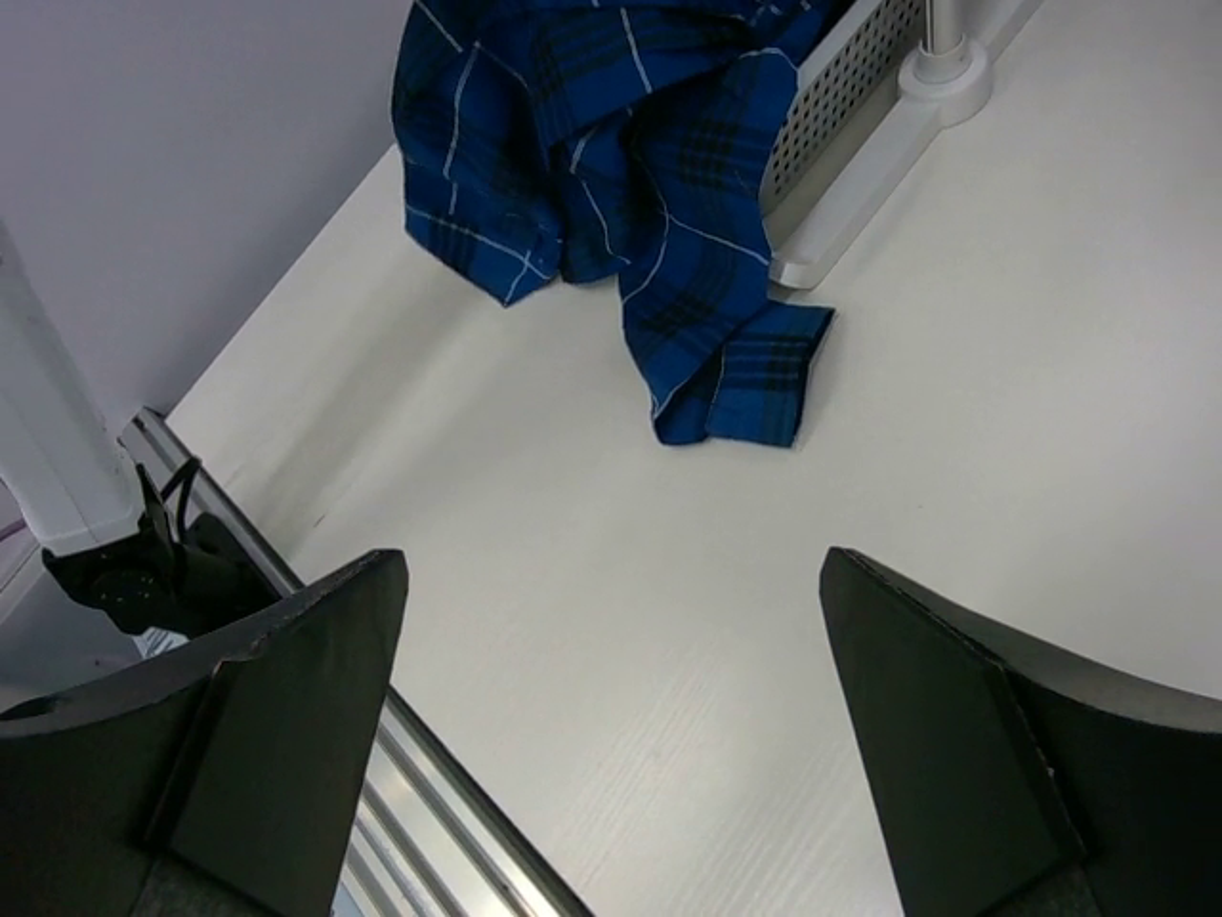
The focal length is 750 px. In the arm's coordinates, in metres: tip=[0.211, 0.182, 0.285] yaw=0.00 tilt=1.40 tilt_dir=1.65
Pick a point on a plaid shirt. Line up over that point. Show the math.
Plaid shirt: pixel (587, 138)
Going straight down, the gripper lands at: (845, 752)
Gap right in the image ≈ -0.082 m
Gap up in the image ≈ 0.341 m
Image right, in the arm's axes = (cos(yaw), sin(yaw)) = (cos(0.00), sin(0.00)) = (1.000, 0.000)
Image up, in the arm's axes = (-sin(yaw), cos(yaw)) = (0.000, 1.000)
Move = gap right × image right + gap up × image up = -0.082 × (1.000, 0.000) + 0.341 × (0.000, 1.000) = (-0.082, 0.341) m
Goal = tip + move = (0.211, 0.182) + (-0.082, 0.341) = (0.129, 0.523) m
Distance to move = √((-0.082)² + 0.341²) = 0.351 m
Already lined up (within 0.02 m)? 0.351 ≥ 0.02, so no
